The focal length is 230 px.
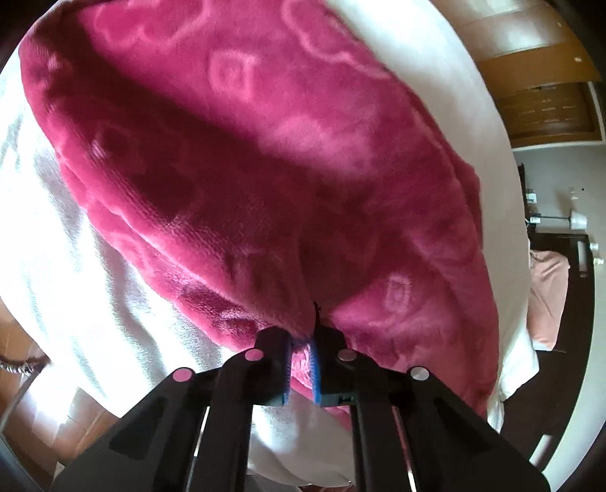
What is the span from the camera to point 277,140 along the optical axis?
13.0cm

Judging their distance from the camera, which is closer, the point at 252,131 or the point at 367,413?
the point at 367,413

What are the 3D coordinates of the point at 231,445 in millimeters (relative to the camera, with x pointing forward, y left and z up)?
(40, 17, -46)

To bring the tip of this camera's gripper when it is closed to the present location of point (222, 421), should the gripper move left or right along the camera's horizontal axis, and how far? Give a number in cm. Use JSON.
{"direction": "left", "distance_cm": 2.0}

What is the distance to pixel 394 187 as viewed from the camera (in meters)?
0.14

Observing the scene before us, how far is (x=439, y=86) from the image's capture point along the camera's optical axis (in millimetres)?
186

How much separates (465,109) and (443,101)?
0.194 ft

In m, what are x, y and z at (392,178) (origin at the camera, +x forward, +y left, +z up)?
(0.133, -0.055, 0.046)

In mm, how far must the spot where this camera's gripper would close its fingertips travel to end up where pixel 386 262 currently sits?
60

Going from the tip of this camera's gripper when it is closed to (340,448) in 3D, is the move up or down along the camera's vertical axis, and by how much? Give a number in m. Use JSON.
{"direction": "down", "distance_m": 0.148}

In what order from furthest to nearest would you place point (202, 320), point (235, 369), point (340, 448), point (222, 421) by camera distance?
point (340, 448) > point (202, 320) > point (235, 369) > point (222, 421)

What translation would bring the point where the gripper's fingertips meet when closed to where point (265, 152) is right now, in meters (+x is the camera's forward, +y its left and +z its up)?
(0.001, 0.022, 0.095)

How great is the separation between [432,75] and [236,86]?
0.731ft

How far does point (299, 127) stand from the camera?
12.5cm

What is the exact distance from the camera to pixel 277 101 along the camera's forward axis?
0.389 feet

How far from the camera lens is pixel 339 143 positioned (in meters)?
0.13

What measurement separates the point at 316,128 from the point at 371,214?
0.06 metres

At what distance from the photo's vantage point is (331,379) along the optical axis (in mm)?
68

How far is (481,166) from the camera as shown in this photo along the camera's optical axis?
0.23 meters

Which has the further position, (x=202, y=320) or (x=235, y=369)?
(x=202, y=320)

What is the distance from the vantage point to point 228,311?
0.11 meters

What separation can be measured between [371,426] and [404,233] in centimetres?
12.2

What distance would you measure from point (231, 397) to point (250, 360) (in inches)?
0.70

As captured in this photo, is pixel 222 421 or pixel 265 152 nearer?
pixel 222 421

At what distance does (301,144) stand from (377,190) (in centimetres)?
5.4

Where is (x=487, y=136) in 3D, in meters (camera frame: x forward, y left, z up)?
(0.236, -0.271, 0.170)

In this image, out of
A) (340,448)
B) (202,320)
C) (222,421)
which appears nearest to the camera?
(222,421)
